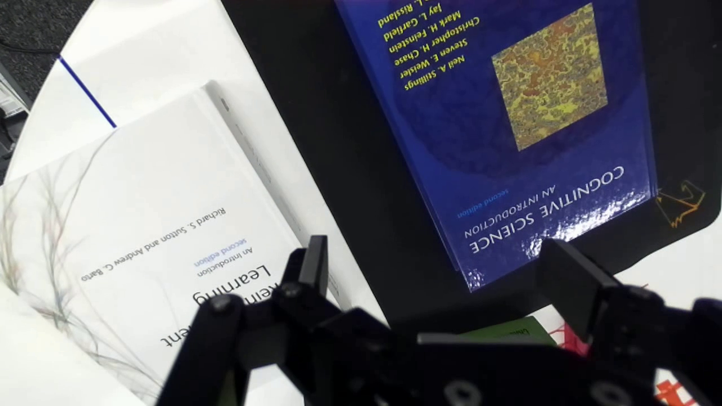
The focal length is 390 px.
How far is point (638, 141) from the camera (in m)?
0.303
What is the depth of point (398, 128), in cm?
26.2
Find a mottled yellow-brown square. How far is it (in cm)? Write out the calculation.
Location: (553, 79)
Opposite edges: (504, 103), (600, 53)
Span in pixels = √((600 − 504)² + (103 − 53)²) = 108 px
True span ≈ 7.4 cm
Distance = focal length × true span / span in pixels = 390 × 7.4 / 108 = 26.7 cm
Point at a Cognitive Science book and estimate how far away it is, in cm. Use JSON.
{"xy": [479, 132], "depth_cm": 27.4}
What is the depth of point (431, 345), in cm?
8.7
